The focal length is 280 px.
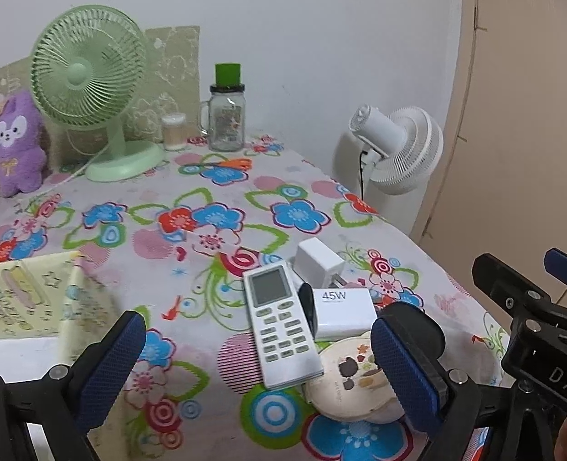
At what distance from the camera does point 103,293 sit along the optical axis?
17.4cm

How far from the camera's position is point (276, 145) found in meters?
0.613

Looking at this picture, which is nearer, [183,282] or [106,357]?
[106,357]

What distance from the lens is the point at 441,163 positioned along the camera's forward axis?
111.1 cm

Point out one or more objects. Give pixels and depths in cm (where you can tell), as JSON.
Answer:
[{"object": "pale yellow printed fabric basket", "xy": [3, 307]}, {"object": "white charger block", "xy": [345, 312], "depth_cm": 22.9}, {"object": "cartoon lid", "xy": [350, 381], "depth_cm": 17.8}, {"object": "white plug adapter", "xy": [318, 262], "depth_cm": 26.3}, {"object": "bench", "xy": [208, 189], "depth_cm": 42.7}, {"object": "grey screen", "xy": [270, 286], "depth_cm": 24.9}]

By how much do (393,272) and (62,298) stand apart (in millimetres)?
333

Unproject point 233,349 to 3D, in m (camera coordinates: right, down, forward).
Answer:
(-0.040, 0.100, 0.218)

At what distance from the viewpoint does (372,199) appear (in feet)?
3.720

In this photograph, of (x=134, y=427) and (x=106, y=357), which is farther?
(x=134, y=427)

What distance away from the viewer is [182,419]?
16.1cm

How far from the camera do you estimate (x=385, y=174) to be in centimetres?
75.6

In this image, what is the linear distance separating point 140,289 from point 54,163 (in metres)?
0.498

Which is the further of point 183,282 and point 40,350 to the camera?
point 183,282

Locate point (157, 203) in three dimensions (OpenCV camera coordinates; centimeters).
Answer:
(-18.6, -4.1, 38.6)

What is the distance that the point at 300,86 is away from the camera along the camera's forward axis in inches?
27.55

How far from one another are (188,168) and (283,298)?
1.153 feet

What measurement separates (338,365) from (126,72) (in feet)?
1.488

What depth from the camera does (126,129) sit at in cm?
54.4
